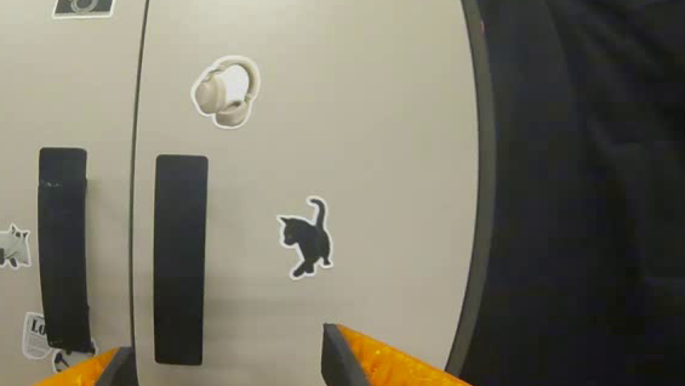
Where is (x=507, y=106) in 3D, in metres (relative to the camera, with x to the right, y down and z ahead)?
(0.371, -0.200, 0.778)

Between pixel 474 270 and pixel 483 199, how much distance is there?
0.066 metres

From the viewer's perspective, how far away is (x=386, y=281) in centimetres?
29.1

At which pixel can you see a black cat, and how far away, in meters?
(307, 237), 0.270 meters

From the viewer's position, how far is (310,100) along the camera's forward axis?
267mm

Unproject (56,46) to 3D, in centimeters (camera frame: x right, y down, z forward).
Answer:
(-20.2, -12.6, 20.9)

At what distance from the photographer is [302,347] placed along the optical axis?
0.274 metres

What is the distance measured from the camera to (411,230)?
0.967ft

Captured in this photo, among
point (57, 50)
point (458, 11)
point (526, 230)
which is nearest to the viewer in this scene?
point (57, 50)

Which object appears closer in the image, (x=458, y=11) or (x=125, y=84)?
(x=125, y=84)

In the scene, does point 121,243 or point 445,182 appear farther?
point 445,182

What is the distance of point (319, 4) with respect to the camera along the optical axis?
0.269 meters

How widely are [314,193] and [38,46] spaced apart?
0.245 meters

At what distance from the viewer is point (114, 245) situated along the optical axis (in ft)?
0.751

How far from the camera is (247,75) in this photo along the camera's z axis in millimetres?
254

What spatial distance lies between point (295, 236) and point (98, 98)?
0.584 feet

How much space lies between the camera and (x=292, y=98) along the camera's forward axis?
263mm

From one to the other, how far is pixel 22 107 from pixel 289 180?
8.20 inches

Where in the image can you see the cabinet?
(292,96)
